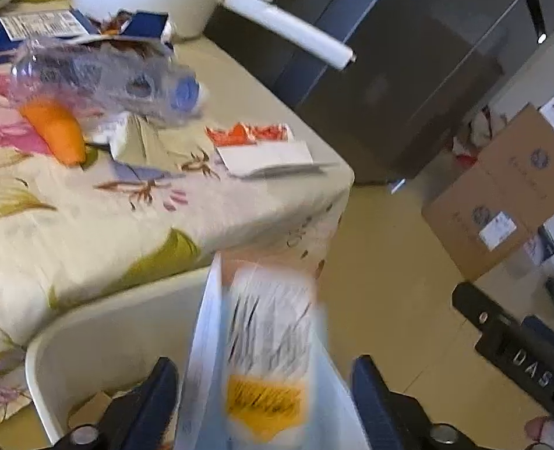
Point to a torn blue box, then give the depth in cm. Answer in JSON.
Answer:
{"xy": [16, 34], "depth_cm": 25.6}

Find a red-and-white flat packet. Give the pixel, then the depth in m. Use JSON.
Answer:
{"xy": [264, 153], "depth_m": 0.346}

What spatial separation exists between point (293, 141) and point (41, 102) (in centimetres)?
26.0

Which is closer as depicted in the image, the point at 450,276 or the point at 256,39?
the point at 256,39

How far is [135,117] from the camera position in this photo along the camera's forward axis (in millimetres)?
246

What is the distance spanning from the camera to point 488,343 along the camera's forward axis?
0.138 meters

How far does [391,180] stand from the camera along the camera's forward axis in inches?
47.88

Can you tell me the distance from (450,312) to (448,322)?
0.051 meters

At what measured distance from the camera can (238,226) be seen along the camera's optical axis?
10.70 inches

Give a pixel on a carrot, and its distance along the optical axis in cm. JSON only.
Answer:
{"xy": [57, 130], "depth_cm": 21.9}

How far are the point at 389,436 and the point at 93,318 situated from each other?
0.686ft

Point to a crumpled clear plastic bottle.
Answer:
(109,77)

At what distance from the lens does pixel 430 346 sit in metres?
0.812

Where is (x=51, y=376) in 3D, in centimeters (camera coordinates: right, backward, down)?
(-15.9, -19.8, 10.1)

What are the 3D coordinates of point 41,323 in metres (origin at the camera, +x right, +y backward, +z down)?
(-0.133, -0.165, 0.051)

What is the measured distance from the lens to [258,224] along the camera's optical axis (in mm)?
293

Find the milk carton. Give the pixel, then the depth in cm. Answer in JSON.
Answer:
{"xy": [267, 415], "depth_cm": 9.5}

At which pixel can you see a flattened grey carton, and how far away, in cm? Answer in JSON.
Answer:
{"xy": [138, 147], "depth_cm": 23.8}

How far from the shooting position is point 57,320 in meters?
0.197

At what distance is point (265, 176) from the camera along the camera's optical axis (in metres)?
0.326

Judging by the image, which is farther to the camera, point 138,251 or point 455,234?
point 455,234

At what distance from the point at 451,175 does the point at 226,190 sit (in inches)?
74.66

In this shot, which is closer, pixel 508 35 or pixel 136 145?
pixel 136 145
